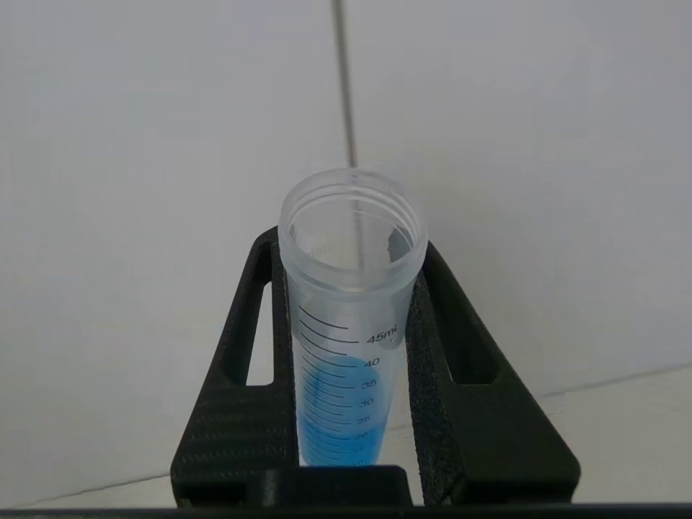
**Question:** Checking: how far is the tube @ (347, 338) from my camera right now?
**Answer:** 4.3 inches

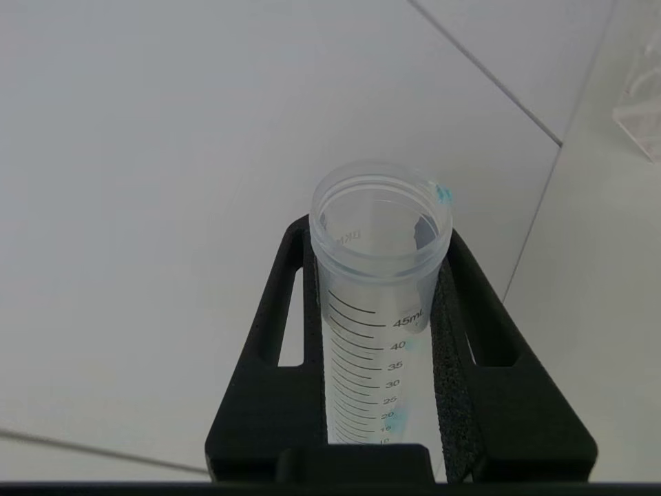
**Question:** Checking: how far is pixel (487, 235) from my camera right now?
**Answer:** 17.1 inches

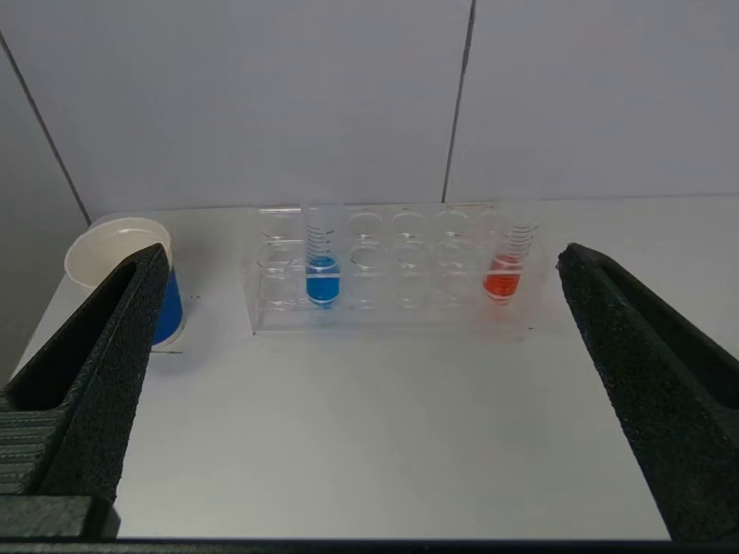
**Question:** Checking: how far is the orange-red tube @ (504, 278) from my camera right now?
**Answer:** 16.3 inches

